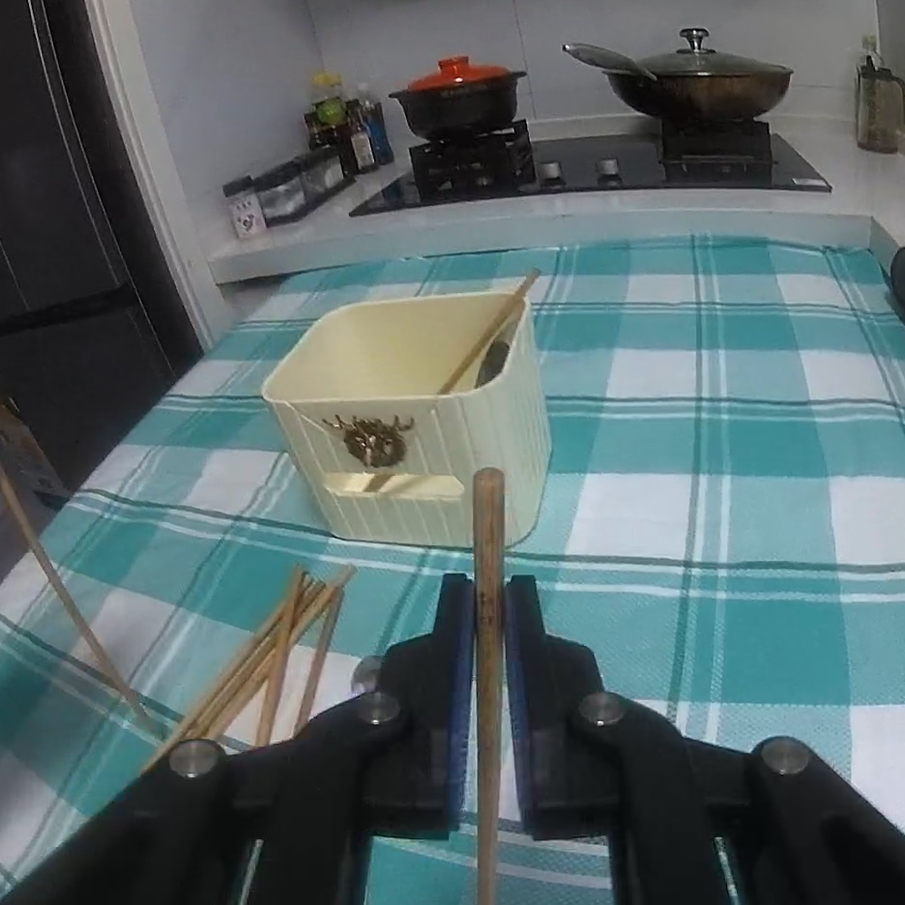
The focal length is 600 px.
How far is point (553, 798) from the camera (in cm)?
6.2
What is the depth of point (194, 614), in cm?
38.0
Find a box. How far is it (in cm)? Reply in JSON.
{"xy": [331, 416], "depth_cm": 34.0}
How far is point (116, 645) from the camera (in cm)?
36.4
